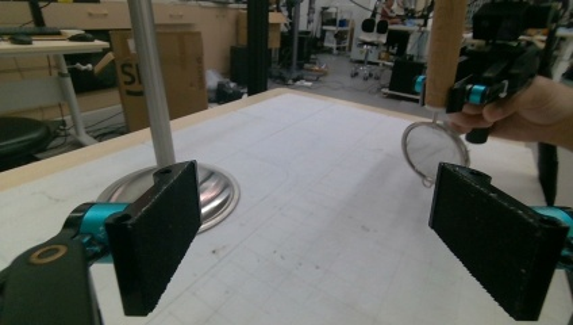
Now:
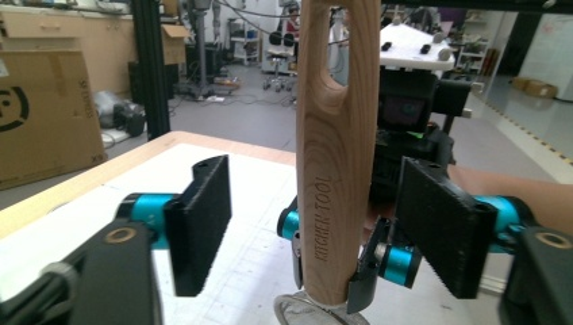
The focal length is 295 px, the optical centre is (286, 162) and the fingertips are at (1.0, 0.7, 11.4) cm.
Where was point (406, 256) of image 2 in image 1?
[481, 87]
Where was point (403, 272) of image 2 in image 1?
[479, 94]
